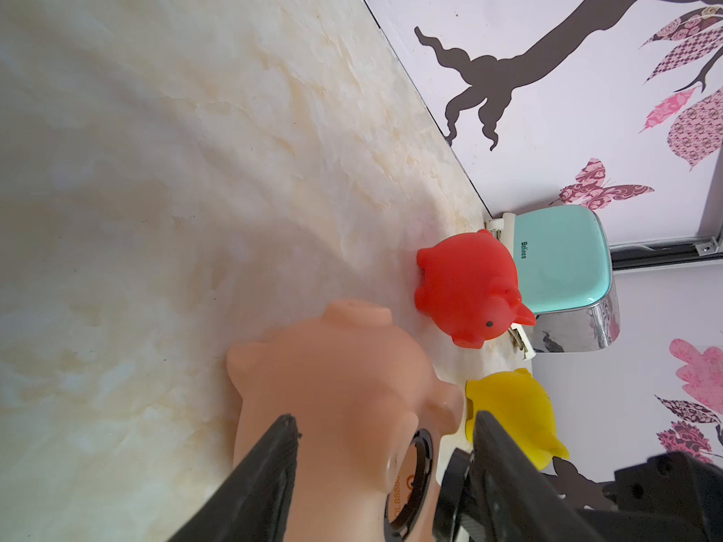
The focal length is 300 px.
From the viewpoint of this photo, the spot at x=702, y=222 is 0.615 m away.
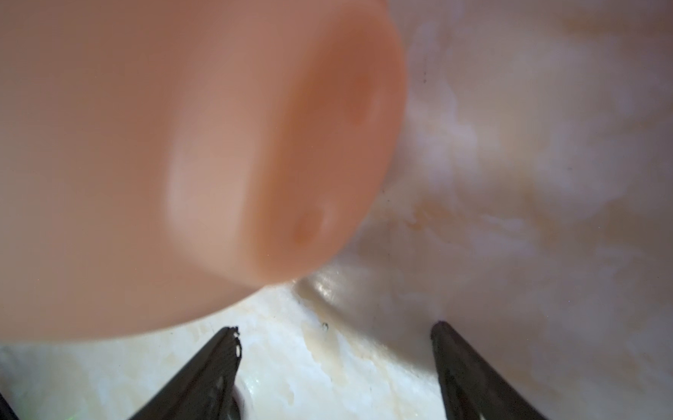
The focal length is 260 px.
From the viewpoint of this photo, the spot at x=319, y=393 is 0.121 m away.
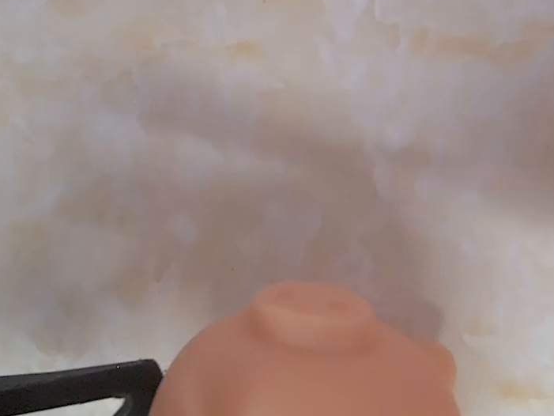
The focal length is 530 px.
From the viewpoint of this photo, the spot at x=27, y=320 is 0.262 m away.
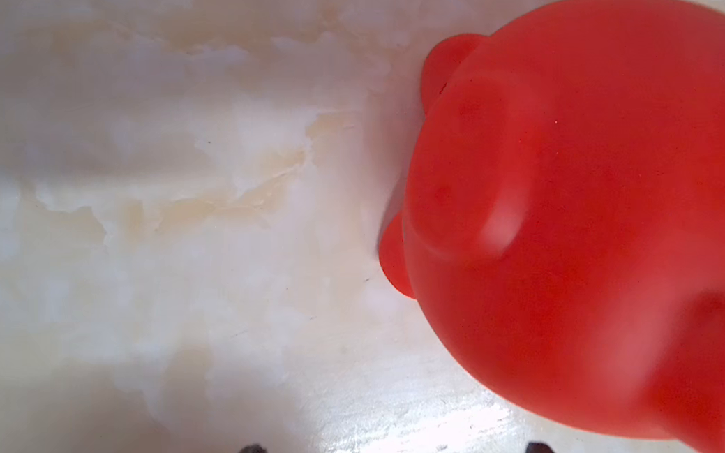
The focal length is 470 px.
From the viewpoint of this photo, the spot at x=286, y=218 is 0.158 m away.
